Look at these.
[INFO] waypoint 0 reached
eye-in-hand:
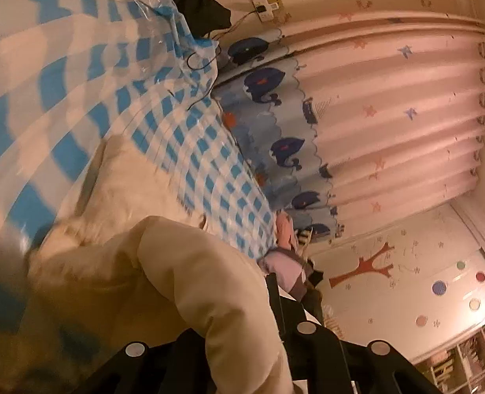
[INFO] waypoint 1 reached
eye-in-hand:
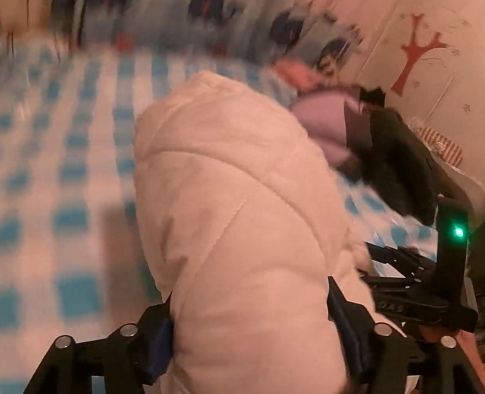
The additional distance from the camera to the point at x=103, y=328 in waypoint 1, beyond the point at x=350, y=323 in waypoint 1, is 0.1 m.
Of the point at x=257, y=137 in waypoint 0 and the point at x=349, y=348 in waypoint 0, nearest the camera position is the point at x=349, y=348 in waypoint 0.
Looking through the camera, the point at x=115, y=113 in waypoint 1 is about 0.5 m away.
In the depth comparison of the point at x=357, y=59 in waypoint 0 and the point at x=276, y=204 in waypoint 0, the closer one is the point at x=357, y=59 in waypoint 0.
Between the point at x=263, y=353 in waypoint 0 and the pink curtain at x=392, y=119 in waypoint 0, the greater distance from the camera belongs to the pink curtain at x=392, y=119 in waypoint 0.
